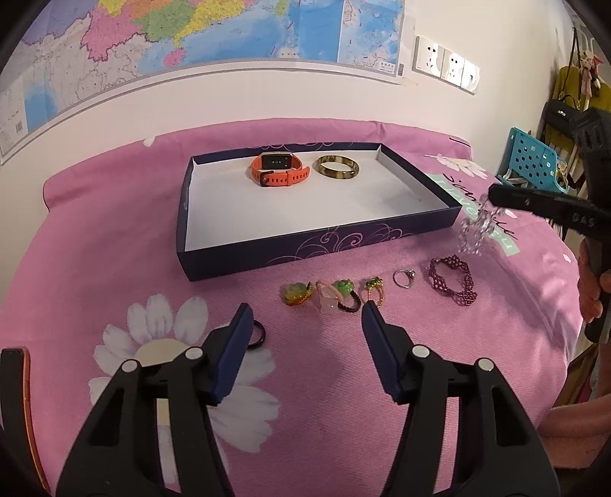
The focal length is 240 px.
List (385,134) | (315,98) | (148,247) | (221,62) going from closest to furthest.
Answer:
(148,247), (221,62), (315,98), (385,134)

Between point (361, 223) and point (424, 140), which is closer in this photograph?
point (361, 223)

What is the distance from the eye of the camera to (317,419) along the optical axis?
10.8 cm

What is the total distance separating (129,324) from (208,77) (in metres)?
0.362

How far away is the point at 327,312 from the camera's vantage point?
0.163m

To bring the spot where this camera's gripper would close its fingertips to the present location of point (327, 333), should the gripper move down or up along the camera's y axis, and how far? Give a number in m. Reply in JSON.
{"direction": "down", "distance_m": 0.024}

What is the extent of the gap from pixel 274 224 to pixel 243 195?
0.065 metres

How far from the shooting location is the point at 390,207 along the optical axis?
0.268m

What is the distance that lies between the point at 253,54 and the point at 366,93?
0.754 feet

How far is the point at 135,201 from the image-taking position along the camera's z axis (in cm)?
24.4

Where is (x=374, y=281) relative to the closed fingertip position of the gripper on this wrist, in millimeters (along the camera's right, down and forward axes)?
(52, -8, 46)

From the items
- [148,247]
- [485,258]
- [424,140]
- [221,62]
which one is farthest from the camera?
[424,140]

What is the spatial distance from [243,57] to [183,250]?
32.7cm

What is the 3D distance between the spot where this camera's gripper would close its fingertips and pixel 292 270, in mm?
61

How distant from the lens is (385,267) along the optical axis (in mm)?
198

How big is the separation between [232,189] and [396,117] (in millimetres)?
399

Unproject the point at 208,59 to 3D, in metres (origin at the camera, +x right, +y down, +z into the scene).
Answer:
(-0.157, -0.296, 0.256)

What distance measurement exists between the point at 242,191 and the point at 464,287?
0.855 ft

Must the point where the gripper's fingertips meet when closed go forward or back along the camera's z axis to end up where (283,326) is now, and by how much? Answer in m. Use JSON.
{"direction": "forward", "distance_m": 0.022}

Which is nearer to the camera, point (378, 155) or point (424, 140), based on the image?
point (378, 155)

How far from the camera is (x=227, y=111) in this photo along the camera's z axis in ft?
1.091

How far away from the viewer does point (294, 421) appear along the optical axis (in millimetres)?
106

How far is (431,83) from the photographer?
1.272 ft

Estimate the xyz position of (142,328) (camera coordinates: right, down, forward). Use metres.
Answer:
(-0.121, 0.060, 0.133)

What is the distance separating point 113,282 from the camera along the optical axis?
6.12 inches

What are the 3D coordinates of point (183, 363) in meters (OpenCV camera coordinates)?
(-0.044, 0.041, 0.067)

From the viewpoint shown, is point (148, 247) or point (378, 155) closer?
point (148, 247)
